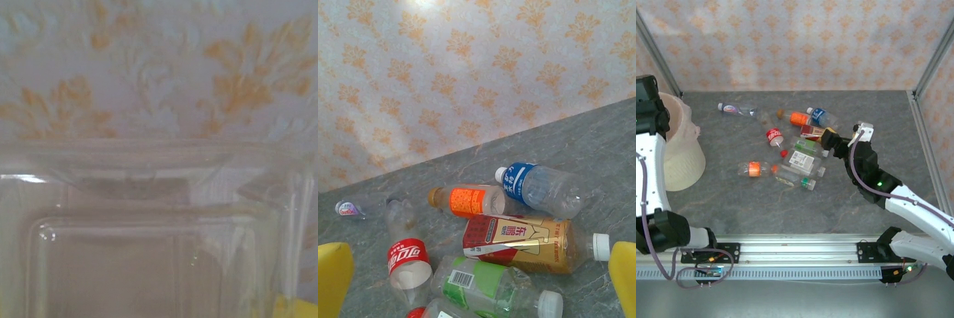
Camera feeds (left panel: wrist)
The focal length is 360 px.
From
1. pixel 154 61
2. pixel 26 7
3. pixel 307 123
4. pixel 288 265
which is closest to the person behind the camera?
pixel 26 7

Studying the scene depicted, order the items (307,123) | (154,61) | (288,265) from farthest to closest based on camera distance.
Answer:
(288,265), (307,123), (154,61)

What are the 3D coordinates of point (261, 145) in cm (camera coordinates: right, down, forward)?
(5.6, -0.7, 20.3)

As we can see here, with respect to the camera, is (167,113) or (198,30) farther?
(167,113)

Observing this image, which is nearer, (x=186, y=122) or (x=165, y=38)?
(x=165, y=38)

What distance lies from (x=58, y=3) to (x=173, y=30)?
44 millimetres

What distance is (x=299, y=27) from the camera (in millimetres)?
151

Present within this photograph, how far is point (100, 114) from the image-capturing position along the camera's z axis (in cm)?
16.6

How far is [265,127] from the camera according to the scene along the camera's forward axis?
0.634ft

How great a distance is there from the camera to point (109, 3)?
0.423 feet

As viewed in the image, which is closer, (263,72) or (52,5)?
(52,5)

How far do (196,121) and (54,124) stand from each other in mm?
69

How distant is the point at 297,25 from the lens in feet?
0.49

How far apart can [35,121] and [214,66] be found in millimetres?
83

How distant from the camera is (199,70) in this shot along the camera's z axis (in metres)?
0.16

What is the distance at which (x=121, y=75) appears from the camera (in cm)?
15.3

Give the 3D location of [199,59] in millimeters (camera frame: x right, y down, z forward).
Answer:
(17, -42, 154)

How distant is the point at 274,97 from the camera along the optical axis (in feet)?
0.58

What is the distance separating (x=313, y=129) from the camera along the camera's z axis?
20.1 centimetres

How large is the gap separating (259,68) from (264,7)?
28 mm

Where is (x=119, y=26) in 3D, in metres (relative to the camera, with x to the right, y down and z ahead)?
(-0.015, -0.050, 0.136)

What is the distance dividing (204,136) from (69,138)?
6.9 centimetres

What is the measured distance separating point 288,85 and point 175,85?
0.177ft
